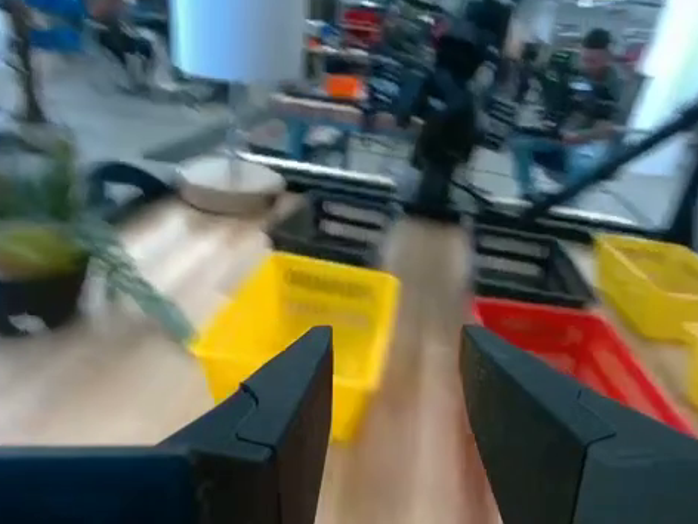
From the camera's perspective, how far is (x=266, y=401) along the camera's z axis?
0.229ft

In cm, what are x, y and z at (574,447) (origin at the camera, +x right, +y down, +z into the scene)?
(2.9, 2.4, 6.0)

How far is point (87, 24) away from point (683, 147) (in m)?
4.53

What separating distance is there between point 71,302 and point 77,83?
4.90 m

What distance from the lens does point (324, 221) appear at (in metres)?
0.63

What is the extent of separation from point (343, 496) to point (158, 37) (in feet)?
14.69

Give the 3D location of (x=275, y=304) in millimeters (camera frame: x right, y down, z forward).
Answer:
(-63, 37, 417)

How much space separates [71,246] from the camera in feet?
1.20

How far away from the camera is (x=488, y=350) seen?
90 millimetres

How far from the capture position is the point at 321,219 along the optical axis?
62.8 cm

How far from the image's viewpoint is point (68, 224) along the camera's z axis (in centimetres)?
38.1

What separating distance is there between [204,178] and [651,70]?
11.211 feet

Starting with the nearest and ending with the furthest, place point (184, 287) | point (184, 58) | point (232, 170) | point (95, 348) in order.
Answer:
point (95, 348), point (184, 287), point (184, 58), point (232, 170)

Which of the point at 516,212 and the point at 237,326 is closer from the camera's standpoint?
the point at 237,326

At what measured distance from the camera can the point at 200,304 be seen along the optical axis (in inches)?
17.34

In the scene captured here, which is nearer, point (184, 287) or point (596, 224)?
point (184, 287)

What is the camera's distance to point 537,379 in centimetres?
7.6

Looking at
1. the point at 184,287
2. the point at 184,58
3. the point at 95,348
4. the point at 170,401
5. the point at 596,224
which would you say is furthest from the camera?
the point at 596,224

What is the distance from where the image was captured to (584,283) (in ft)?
1.51

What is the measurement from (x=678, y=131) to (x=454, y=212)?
1.093ft

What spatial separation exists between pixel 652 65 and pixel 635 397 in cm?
357.0

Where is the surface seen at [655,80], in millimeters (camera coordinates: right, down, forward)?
(2009, -1187, 3068)

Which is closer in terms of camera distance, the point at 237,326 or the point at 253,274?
the point at 237,326
